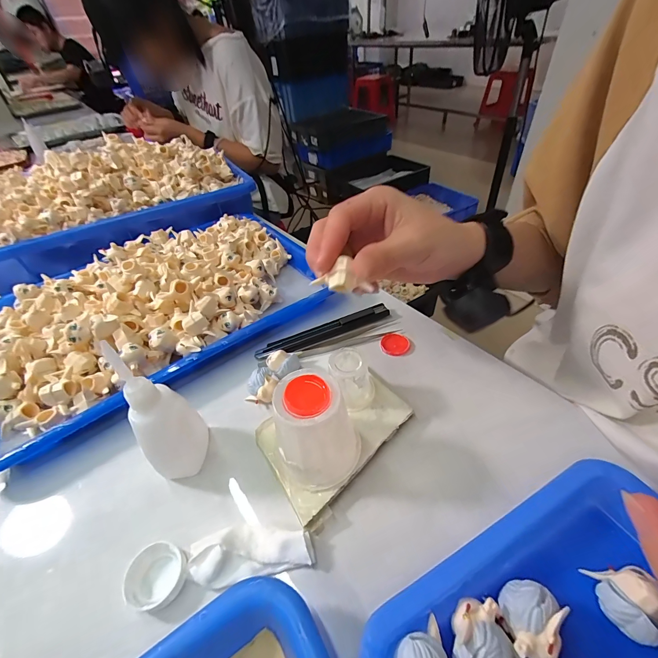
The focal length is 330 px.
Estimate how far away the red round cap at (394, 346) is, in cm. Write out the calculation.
Edges: (380, 344), (411, 344)
Physical size ~ 2.9 cm
Size in the image = 411 - 380 = 31 px
Distance = focal length * physical size / size in the image = 330 * 2.9 / 31 = 30.9 cm
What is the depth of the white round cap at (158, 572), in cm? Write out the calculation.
Edges: (154, 542), (154, 610)
Physical size ~ 3.8 cm
Size in the image = 610 - 542 = 68 px
Distance = focal length * physical size / size in the image = 330 * 3.8 / 68 = 18.4 cm
